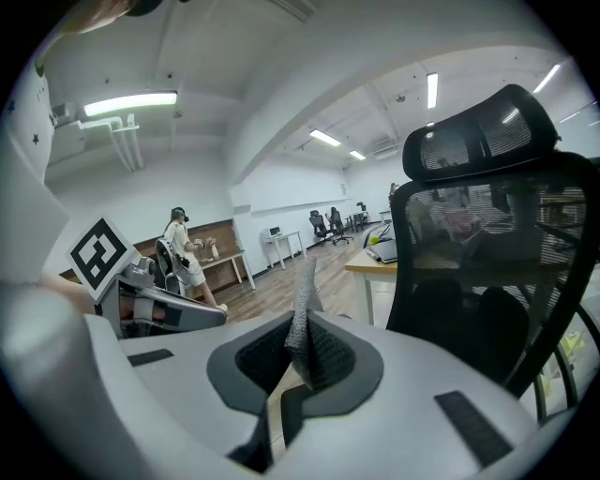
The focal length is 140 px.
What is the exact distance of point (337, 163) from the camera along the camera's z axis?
213.85 inches

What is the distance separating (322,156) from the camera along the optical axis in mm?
4696

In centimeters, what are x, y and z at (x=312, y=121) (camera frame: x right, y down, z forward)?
(24.6, -286.8, 273.5)

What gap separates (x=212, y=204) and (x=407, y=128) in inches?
234.74

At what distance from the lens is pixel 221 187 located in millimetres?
2650

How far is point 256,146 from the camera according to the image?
181.8 centimetres

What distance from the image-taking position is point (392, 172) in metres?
4.55

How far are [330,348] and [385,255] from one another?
515mm

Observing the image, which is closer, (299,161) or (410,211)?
(410,211)

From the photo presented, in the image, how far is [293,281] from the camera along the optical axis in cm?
238.4

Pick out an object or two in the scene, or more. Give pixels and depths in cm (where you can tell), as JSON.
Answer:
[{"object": "grey cloth", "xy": [305, 313], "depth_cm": 9.6}, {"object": "person", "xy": [183, 253]}]

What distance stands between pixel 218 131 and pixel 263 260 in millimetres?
2914

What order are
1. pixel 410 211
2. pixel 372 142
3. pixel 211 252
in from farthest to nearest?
pixel 372 142, pixel 211 252, pixel 410 211

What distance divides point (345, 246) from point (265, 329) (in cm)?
397.1

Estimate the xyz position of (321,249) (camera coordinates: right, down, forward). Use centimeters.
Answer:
(56.1, 21.1, 416.2)

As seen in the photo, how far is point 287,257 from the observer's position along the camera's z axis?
12.829 ft

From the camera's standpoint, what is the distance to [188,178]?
217.2 centimetres

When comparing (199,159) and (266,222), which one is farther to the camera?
(266,222)
